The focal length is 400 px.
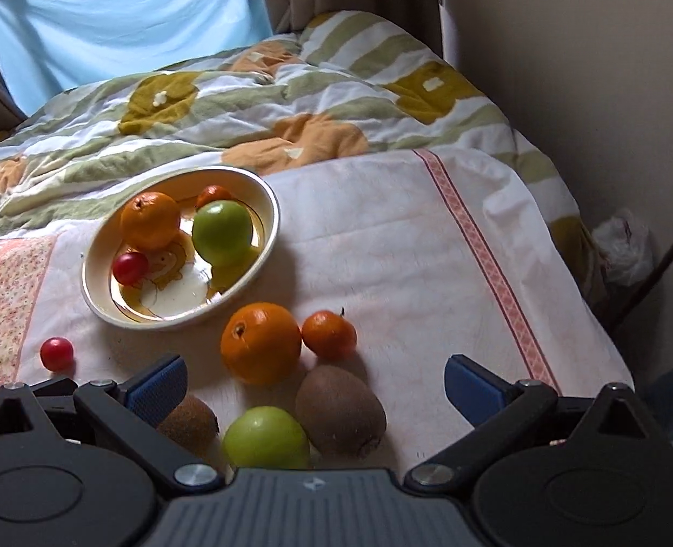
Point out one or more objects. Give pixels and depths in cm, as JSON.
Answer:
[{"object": "striped flowered quilt", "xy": [199, 102], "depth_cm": 86.6}, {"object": "cream bowl", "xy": [272, 232], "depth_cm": 33.3}, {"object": "green apple", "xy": [266, 439], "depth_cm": 21.5}, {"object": "mandarin", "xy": [330, 335], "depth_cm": 27.2}, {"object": "red tomato", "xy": [57, 355], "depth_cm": 29.1}]

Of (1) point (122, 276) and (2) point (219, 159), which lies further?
(2) point (219, 159)

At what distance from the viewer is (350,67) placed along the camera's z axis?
1008 millimetres

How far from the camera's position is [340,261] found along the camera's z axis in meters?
0.354

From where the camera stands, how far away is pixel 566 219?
1.874ft

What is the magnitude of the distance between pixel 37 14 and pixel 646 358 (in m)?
2.244

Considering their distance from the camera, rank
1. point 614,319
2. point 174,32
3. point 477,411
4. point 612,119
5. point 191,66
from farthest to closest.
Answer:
1. point 174,32
2. point 191,66
3. point 612,119
4. point 614,319
5. point 477,411

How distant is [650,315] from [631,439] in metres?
0.847

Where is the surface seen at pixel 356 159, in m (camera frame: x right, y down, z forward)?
(0.024, -0.131, 0.450)

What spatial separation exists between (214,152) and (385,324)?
0.625 meters

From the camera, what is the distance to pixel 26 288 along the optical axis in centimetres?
37.5

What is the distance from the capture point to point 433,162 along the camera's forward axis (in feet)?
1.363

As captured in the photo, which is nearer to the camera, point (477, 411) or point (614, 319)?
point (477, 411)

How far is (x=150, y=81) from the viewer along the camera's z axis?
0.980m

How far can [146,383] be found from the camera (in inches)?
3.94

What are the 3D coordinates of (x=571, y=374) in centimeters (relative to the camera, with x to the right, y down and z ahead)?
(17.1, 7.4, 25.1)

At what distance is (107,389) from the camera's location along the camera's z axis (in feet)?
0.285

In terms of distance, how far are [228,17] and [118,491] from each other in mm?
1647
